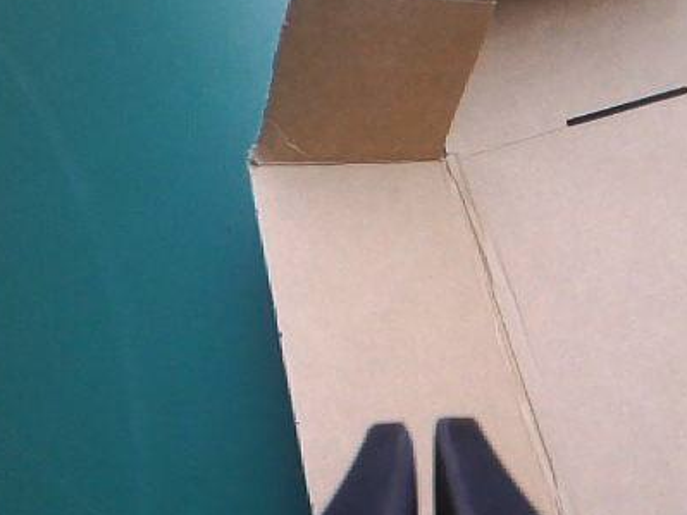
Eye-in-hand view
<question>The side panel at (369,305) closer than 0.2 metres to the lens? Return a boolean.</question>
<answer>false</answer>
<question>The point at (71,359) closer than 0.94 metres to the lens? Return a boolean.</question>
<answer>true</answer>
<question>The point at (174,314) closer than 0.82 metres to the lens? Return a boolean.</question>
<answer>true</answer>
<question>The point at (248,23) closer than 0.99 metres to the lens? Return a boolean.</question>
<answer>true</answer>
